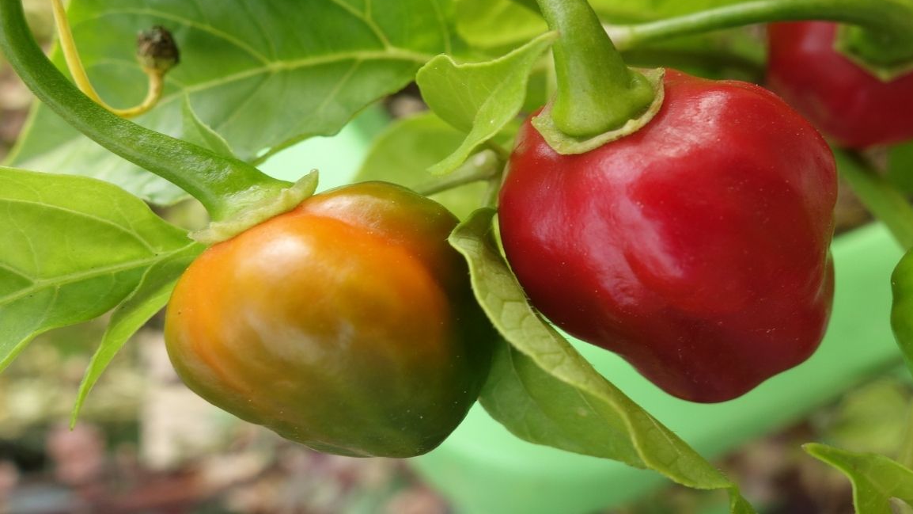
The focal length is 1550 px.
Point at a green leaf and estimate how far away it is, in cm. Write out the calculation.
Pixel: (244, 47)
Endpoints: (33, 111), (446, 0)
Span in the image = √((446 - 33)² + (111 - 0)²) = 428 px
Real span ≈ 6.6 cm
Depth = focal length · real span / span in the image = 1550 · 6.6 / 428 = 23.9 cm
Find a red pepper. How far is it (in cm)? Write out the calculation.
Pixel: (683, 238)
Endpoints: (498, 219), (826, 248)
Span in the image = √((826 - 498)² + (248 - 219)²) = 329 px
Real span ≈ 4.0 cm
Depth = focal length · real span / span in the image = 1550 · 4.0 / 329 = 18.8 cm
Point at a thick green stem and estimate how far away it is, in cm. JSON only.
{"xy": [799, 7], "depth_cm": 21.6}
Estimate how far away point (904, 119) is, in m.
0.26
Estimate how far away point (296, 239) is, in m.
0.18
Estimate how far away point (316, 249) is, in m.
0.18
